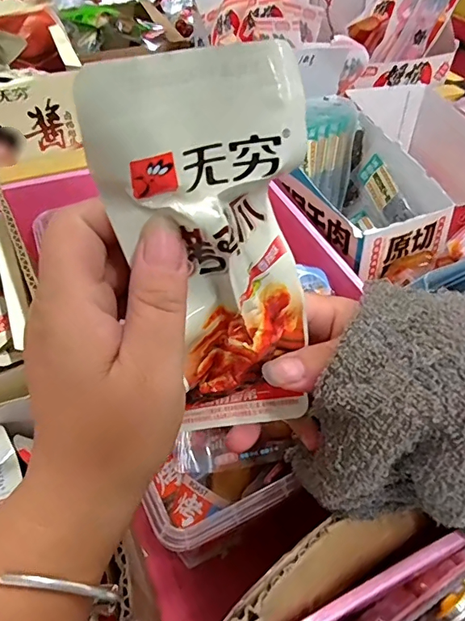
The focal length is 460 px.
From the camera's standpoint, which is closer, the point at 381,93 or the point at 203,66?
the point at 203,66

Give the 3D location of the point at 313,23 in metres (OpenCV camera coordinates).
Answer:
(0.091, -0.321, 0.512)

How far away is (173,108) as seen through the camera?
139 millimetres

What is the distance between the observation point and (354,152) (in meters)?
0.483

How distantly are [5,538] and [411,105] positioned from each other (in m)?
0.600

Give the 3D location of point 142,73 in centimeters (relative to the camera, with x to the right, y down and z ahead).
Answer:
(-2.5, -6.7, 12.8)

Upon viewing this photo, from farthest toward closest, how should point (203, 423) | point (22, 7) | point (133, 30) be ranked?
point (133, 30) > point (22, 7) > point (203, 423)

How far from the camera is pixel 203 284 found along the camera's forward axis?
0.178 metres

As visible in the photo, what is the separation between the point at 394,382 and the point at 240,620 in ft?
0.397

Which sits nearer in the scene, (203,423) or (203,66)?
(203,66)

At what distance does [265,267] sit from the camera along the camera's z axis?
0.183 m

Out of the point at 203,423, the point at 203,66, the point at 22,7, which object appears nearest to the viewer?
the point at 203,66

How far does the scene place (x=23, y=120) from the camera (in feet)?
1.373

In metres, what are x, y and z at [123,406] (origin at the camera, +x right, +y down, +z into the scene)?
(-0.035, 0.031, 0.148)

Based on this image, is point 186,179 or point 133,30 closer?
point 186,179

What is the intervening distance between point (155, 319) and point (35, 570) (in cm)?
9.0

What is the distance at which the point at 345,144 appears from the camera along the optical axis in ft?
1.564

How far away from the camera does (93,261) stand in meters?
0.150

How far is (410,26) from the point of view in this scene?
1.756 ft

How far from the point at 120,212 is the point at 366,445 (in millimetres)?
127

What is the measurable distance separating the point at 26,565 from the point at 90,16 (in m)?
0.698

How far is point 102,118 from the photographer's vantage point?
0.125m

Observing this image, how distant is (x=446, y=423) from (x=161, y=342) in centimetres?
10.7
